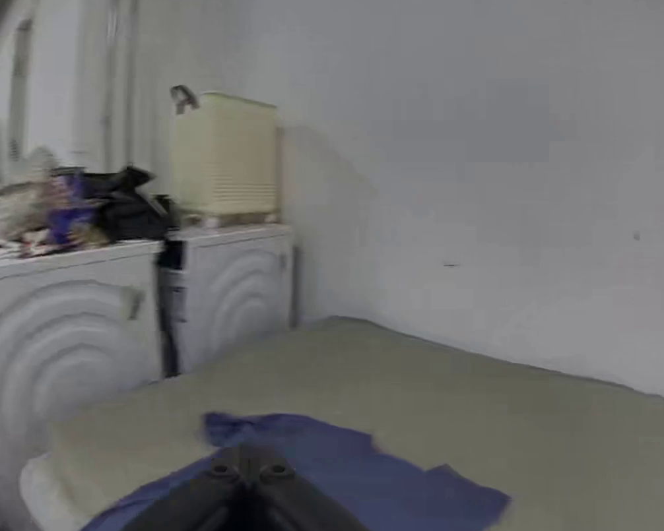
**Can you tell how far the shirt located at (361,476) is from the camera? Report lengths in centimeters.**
The depth is 57.3 cm.

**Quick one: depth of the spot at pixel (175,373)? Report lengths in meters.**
It's 1.039 m away.

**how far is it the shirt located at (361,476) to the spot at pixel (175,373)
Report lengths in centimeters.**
Estimated: 71.0 cm.

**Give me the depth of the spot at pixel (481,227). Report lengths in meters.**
Maybe 1.211 m.

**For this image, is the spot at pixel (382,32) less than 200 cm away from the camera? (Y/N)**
Y.

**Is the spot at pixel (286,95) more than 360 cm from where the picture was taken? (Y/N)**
N.

